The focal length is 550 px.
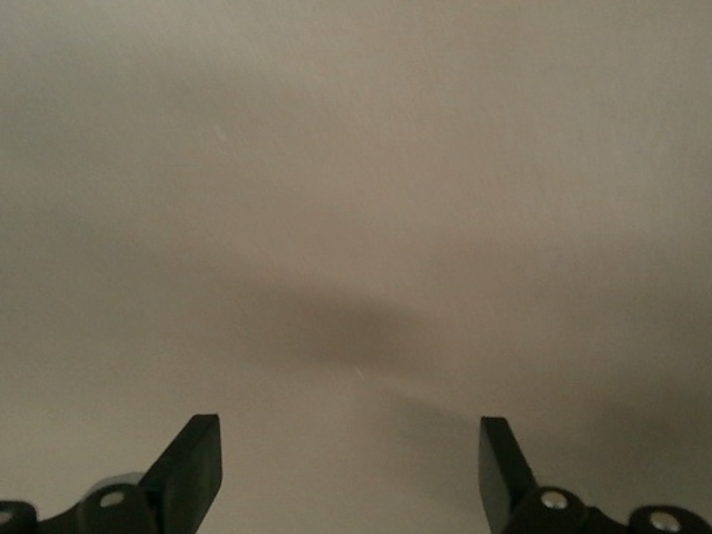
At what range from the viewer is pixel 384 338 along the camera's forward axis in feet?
0.73

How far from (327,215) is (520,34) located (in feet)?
0.32

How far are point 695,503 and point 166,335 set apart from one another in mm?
236

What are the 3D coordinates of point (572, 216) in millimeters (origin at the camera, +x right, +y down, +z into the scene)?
(83, -19, 203)

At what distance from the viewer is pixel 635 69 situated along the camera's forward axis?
7.41 inches

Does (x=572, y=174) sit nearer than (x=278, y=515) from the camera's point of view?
Yes

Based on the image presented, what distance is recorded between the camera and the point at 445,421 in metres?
0.23

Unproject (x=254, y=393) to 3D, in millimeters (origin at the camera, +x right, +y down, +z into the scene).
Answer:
(-43, 54, 235)

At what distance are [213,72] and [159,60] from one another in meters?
0.02

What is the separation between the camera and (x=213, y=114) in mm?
210

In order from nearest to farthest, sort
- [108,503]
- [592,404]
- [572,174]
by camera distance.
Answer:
1. [108,503]
2. [572,174]
3. [592,404]

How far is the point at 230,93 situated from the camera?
20.7 cm

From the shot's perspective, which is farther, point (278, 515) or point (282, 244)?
point (278, 515)

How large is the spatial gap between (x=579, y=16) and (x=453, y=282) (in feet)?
0.35

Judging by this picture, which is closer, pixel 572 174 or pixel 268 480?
pixel 572 174

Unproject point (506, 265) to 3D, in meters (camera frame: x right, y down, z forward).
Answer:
(0.059, -0.001, 0.210)

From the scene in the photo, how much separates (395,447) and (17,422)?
170mm

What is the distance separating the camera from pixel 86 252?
0.751 ft

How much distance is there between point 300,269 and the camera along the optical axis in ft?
0.72

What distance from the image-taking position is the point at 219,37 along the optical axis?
20.2cm

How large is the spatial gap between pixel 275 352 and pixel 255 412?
0.03m

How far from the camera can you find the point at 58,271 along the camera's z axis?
0.762ft

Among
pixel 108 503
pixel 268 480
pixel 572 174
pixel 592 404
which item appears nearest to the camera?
pixel 108 503
